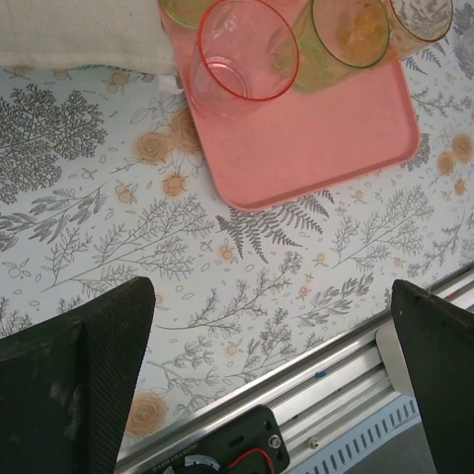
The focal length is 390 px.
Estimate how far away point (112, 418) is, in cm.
11.1
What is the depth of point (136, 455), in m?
0.34
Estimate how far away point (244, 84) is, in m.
0.39
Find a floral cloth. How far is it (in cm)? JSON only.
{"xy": [99, 197], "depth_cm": 33.8}
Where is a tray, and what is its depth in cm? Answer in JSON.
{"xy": [305, 143], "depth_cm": 41.7}
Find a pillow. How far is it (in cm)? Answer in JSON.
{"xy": [38, 34], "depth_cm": 24.4}
